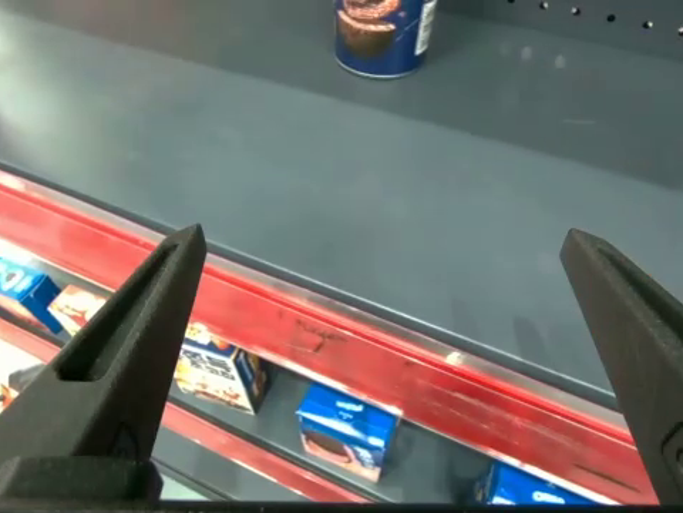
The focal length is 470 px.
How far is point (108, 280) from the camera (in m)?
0.280
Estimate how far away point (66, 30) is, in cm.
36.7
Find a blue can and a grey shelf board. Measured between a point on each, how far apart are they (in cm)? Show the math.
Blue can: at (382, 26), depth ~ 31.0 cm
Grey shelf board: at (404, 187), depth ~ 27.6 cm
Difference across the image ~ 11.3 cm
Depth difference = 31.0 - 27.6 = 3.4 cm
Distance = sqrt(difference across the image**2 + depth difference**2) = sqrt(11.3**2 + 3.4**2) = 11.8 cm
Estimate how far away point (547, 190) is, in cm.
27.9
